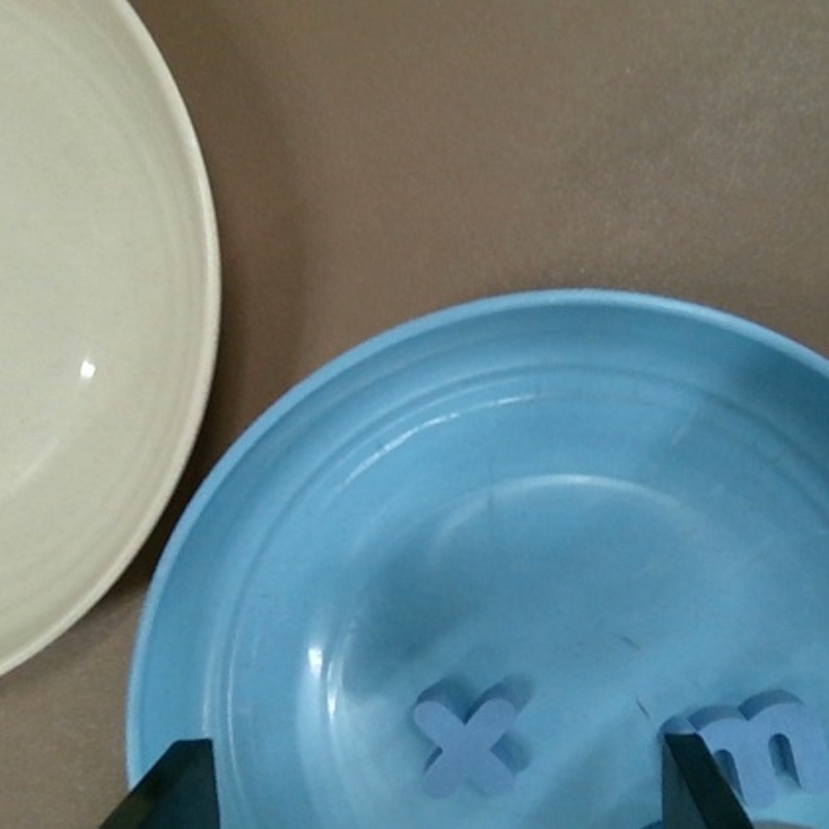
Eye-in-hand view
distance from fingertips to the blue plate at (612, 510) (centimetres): 6.7
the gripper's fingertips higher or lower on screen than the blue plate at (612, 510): lower
